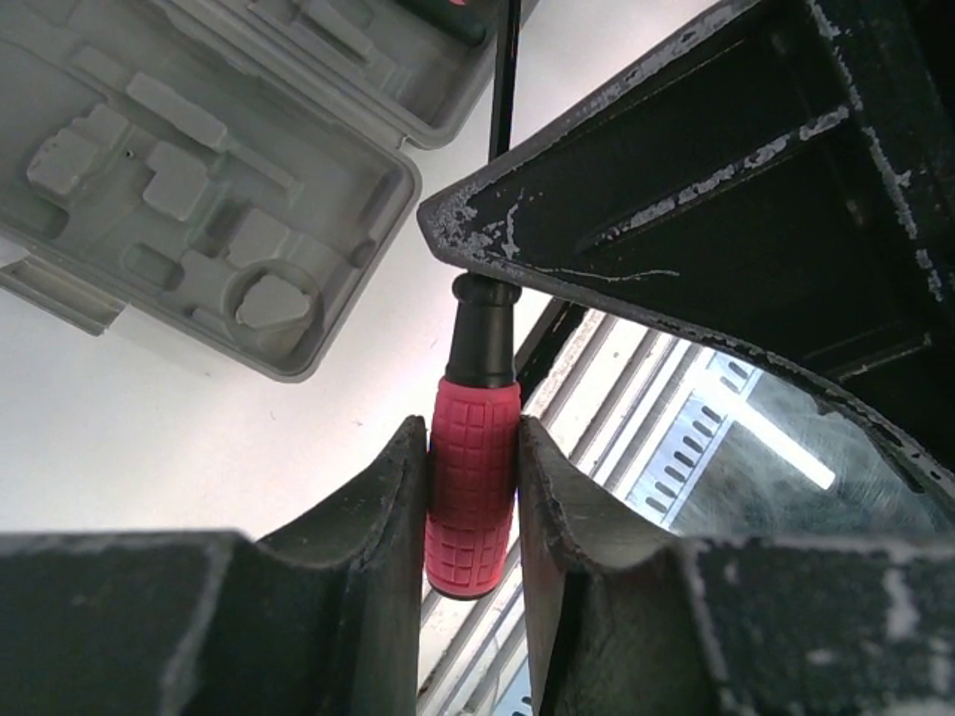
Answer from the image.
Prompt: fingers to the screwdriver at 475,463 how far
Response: Around 19 mm, I'd say.

